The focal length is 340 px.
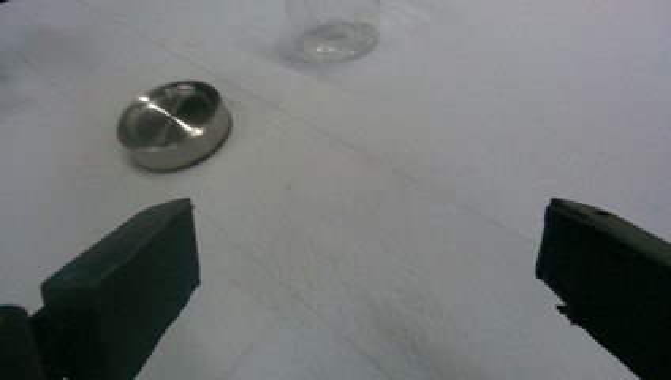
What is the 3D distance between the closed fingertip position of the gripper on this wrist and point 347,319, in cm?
6.8

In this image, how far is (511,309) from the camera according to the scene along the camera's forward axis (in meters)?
0.154

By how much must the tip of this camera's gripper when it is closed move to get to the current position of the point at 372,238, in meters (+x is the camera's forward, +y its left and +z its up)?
(0.069, -0.011, -0.017)

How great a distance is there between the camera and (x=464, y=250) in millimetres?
173

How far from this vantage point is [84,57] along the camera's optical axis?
32.8 centimetres

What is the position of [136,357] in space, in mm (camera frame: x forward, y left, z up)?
(63, 37, -31)

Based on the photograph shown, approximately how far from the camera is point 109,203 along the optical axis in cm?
21.5

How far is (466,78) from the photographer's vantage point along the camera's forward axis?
0.838 ft

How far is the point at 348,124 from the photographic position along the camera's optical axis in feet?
0.777

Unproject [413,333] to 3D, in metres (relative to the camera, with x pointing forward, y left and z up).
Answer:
(0.151, -0.035, -0.063)

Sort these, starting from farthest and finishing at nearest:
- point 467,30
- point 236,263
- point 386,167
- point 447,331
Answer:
1. point 467,30
2. point 386,167
3. point 236,263
4. point 447,331

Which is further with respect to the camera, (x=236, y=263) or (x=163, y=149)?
(x=163, y=149)

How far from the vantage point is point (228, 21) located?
1.136 feet

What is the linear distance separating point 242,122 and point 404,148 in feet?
0.383

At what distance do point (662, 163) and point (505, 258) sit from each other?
11.6 centimetres

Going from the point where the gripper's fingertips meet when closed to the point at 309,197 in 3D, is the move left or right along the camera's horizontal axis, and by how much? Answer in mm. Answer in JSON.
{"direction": "left", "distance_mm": 24}

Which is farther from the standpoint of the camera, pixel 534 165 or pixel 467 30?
pixel 467 30

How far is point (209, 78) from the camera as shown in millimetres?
287

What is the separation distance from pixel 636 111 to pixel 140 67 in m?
0.386

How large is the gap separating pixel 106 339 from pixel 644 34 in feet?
1.259

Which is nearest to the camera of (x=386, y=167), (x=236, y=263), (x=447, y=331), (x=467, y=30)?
(x=447, y=331)

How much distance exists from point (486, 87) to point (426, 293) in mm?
163

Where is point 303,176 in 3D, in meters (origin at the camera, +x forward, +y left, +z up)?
(0.212, 0.019, 0.009)

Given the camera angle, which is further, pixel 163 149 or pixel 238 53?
pixel 238 53

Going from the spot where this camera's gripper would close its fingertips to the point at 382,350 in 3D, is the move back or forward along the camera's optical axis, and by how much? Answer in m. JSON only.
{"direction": "forward", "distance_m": 0.036}

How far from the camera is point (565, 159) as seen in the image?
202mm

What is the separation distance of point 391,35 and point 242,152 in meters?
0.173
